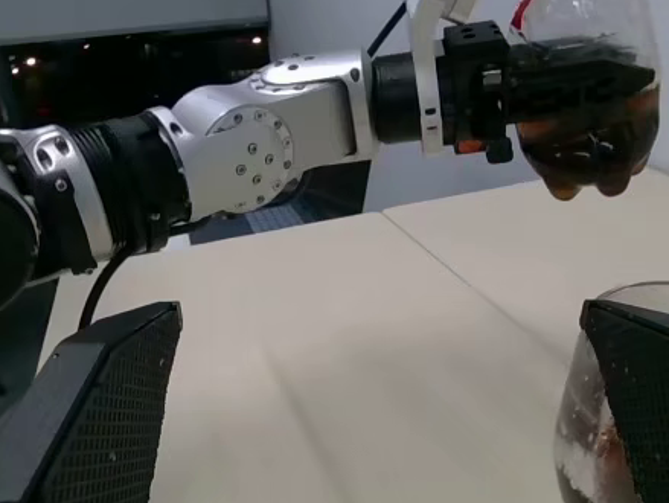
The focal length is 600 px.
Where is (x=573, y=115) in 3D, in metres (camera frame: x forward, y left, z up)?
(0.308, -0.120, 0.069)

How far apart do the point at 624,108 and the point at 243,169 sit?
0.630ft

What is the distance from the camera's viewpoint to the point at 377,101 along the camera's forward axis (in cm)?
33.0

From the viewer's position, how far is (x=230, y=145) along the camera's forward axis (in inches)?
11.89

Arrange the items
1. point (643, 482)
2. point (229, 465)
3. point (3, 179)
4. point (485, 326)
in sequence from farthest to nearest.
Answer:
point (485, 326) > point (229, 465) > point (3, 179) > point (643, 482)

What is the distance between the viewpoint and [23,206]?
24.7cm

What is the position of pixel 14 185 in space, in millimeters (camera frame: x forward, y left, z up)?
(258, 137, 29)

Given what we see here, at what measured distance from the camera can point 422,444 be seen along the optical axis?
37.5 cm

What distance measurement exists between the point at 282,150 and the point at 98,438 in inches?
10.29

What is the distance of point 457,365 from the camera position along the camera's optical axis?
454 millimetres

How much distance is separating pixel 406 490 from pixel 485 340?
175mm

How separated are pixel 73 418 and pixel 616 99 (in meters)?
0.303

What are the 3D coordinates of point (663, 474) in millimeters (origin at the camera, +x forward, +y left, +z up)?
(82, -44, -30)

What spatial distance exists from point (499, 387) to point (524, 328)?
0.297 feet

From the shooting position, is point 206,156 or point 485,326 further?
point 485,326

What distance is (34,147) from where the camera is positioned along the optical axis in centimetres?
26.8

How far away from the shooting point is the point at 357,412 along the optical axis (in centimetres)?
40.6

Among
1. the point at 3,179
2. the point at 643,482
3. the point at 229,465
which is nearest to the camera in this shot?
the point at 643,482

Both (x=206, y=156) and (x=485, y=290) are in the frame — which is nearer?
(x=206, y=156)

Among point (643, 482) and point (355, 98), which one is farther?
point (355, 98)

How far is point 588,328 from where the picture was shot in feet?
0.350

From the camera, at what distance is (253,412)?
407 mm

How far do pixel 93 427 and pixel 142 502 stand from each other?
0.020m
